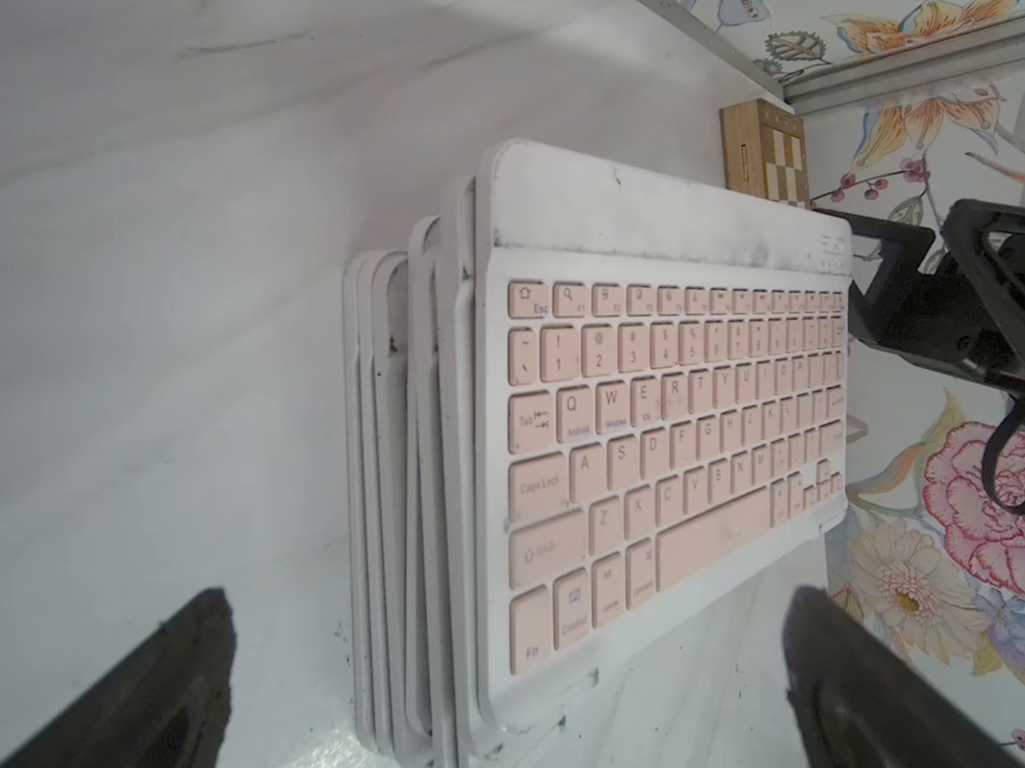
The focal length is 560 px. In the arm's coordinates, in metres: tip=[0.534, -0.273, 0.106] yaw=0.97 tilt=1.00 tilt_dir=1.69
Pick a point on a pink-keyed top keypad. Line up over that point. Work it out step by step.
Pink-keyed top keypad: pixel (663, 440)
Where the gripper would land: (266, 533)
Offset right in the image ≈ 0.103 m
Offset up in the image ≈ 0.019 m
Image right, in the arm's axes = (cos(yaw), sin(yaw)) = (cos(0.97), sin(0.97)) = (0.565, 0.825)
Image up, in the arm's axes = (-sin(yaw), cos(yaw)) = (-0.825, 0.565)
Move = offset right × image right + offset up × image up = 0.103 × (0.565, 0.825) + 0.019 × (-0.825, 0.565) = (0.043, 0.096) m
Goal = tip + move = (0.534, -0.273) + (0.043, 0.096) = (0.577, -0.177) m
Length of the move = √(0.043² + 0.096²) = 0.105 m
Lined up before the move (within 0.02 m)? 0.105 ≥ 0.02, so no
